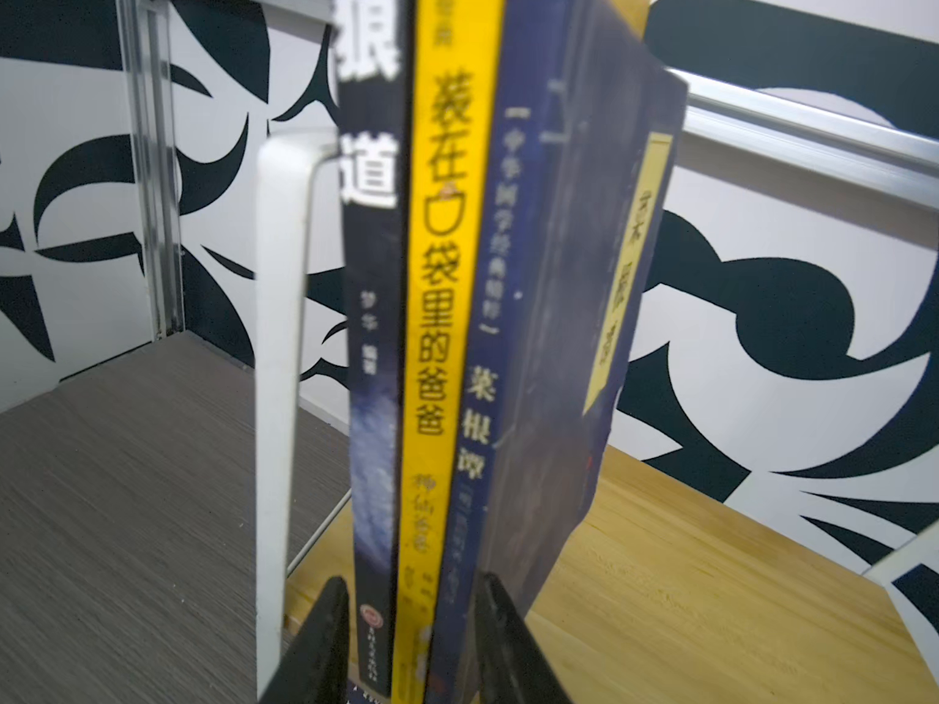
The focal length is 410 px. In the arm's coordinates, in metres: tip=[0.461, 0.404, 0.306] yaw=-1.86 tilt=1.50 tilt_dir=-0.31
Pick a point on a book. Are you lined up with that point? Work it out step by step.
Book: pixel (373, 13)
Going straight down, the gripper lands at: (425, 592)
Gap right in the image ~ -0.029 m
Gap up in the image ~ 0.018 m
Image right, in the arm's axes = (cos(yaw), sin(yaw)) = (cos(-1.86), sin(-1.86)) = (-0.285, -0.958)
Image up, in the arm's axes = (-sin(yaw), cos(yaw)) = (0.958, -0.285)
Move = gap right * image right + gap up * image up = -0.029 * (-0.285, -0.958) + 0.018 * (0.958, -0.285) = (0.026, 0.023) m
Target = tip + move = (0.461, 0.404) + (0.026, 0.023) = (0.487, 0.427) m
Distance to move = sqrt(0.026**2 + 0.023**2) = 0.035 m
Lined up (within 0.02 m)? 0.035 >= 0.02, so no
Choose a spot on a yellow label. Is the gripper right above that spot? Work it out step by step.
Yellow label: pixel (459, 13)
Going straight down, the gripper lands at: (425, 592)
Gap right in the image ~ -0.018 m, ignoring height (the point only appears right of the landing spot because of the viewpoint)
Gap up in the image ~ 0.015 m
Image right, in the arm's axes = (cos(yaw), sin(yaw)) = (cos(-1.86), sin(-1.86)) = (-0.285, -0.958)
Image up, in the arm's axes = (-sin(yaw), cos(yaw)) = (0.958, -0.285)
Move = gap right * image right + gap up * image up = -0.018 * (-0.285, -0.958) + 0.015 * (0.958, -0.285) = (0.019, 0.013) m
Target = tip + move = (0.461, 0.404) + (0.019, 0.013) = (0.480, 0.417) m
Distance to move = sqrt(0.019**2 + 0.013**2) = 0.023 m
Lined up (within 0.02 m)? 0.023 >= 0.02, so no
